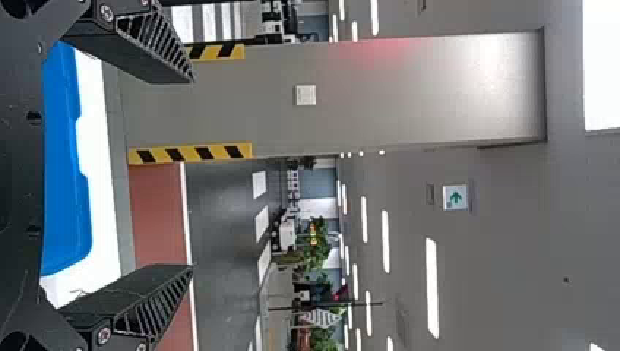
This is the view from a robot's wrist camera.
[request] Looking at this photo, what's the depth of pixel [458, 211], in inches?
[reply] 130.1 inches.
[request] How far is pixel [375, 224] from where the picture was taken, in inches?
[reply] Pixel [375, 224] sits about 290.2 inches away.
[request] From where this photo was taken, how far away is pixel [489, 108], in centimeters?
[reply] Somewhere near 201.0 centimeters.
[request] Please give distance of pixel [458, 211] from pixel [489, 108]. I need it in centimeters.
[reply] Estimated: 158.0 centimeters.
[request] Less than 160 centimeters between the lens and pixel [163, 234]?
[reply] no
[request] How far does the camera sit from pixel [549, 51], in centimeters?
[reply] About 195.2 centimeters.
